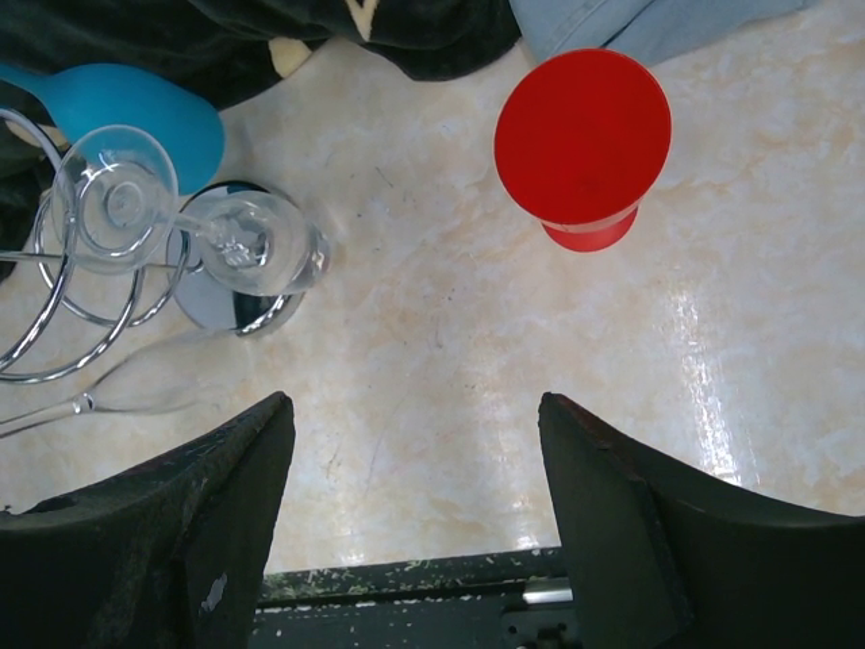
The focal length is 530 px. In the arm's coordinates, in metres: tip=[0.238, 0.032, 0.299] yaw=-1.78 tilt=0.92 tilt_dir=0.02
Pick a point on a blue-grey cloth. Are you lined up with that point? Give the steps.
Blue-grey cloth: pixel (650, 30)
Going straight down, the gripper lands at: (526, 359)
Gap right in the image ~ 0.090 m
Gap up in the image ~ 0.232 m
Image right, in the arm's axes = (cos(yaw), sin(yaw)) = (cos(-1.78), sin(-1.78)) = (-0.208, -0.978)
Image up, in the arm's axes = (-sin(yaw), cos(yaw)) = (0.978, -0.208)
Move = gap right * image right + gap up * image up = 0.090 * (-0.208, -0.978) + 0.232 * (0.978, -0.208) = (0.208, -0.136) m
Target = tip + move = (0.238, 0.032) + (0.208, -0.136) = (0.446, -0.104) m
Length of the move = sqrt(0.208**2 + (-0.136)**2) = 0.249 m
Lined up (within 0.02 m)? 0.249 >= 0.02, so no
